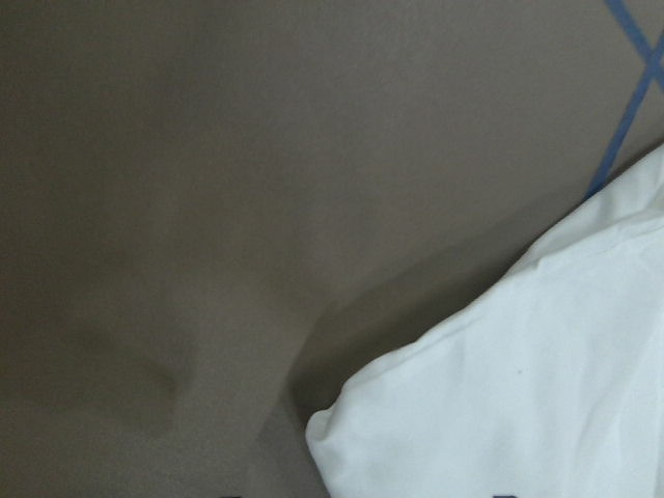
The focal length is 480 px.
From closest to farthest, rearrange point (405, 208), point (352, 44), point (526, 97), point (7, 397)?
point (7, 397)
point (352, 44)
point (405, 208)
point (526, 97)

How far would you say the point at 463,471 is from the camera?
0.202m

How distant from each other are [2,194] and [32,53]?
0.126 feet

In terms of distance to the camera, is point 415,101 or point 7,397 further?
point 415,101

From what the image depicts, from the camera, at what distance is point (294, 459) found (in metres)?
0.192

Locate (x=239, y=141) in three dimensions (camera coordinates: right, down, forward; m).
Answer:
(-0.031, -0.036, 0.159)

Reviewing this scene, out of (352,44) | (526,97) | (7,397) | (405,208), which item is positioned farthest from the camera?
(526,97)

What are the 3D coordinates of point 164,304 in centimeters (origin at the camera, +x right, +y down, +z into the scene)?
(-5.5, 1.7, 15.7)

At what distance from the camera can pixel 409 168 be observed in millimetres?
193

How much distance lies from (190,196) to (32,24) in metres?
0.061

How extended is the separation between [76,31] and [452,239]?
0.513 feet

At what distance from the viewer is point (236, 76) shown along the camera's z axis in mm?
154

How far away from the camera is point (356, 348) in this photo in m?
0.197

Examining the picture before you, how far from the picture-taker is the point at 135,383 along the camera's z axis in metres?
0.157

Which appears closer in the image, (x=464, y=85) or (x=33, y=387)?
(x=33, y=387)

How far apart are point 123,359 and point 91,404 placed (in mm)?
17

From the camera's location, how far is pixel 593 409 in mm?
259

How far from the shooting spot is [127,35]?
5.38 inches

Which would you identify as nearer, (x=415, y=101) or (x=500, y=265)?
(x=415, y=101)

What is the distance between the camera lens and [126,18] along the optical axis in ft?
0.446

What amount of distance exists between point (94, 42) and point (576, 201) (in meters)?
0.225

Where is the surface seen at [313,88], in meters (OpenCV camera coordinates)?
(-0.007, -0.057, 0.168)

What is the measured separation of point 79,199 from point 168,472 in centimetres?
9.8
